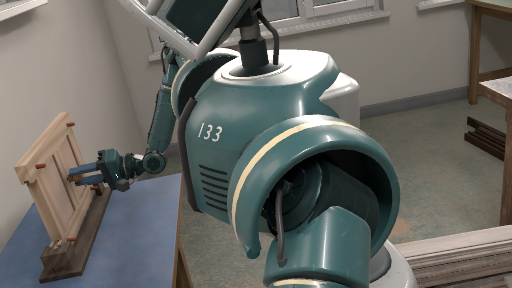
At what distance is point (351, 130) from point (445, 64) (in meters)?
3.284

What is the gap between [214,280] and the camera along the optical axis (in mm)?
2106

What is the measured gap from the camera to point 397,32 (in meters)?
3.249

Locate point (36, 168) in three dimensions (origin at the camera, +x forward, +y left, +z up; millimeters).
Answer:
(1023, 497, -55)

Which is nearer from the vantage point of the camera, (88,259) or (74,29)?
(88,259)

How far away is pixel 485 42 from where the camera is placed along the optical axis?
10.999 ft

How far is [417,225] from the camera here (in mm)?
2225

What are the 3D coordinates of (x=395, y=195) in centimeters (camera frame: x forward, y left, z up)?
(47.0, -14.5, -5.4)

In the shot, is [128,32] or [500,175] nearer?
[500,175]

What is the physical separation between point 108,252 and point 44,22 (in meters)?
1.197

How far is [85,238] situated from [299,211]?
3.034ft

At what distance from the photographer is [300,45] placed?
321.0 centimetres

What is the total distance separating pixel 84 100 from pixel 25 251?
3.731 ft

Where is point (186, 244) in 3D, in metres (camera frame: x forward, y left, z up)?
(2.395, 0.369, -0.533)

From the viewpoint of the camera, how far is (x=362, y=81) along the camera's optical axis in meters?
3.372

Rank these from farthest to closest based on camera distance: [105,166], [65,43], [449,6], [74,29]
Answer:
[449,6] → [74,29] → [65,43] → [105,166]

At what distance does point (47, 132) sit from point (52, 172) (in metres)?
0.110

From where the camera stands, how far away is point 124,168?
1.162 m

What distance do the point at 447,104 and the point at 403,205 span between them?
1426 millimetres

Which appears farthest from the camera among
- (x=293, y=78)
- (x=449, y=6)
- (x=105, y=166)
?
(x=449, y=6)

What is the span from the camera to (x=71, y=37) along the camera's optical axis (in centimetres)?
219.0

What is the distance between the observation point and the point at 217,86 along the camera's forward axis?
605mm
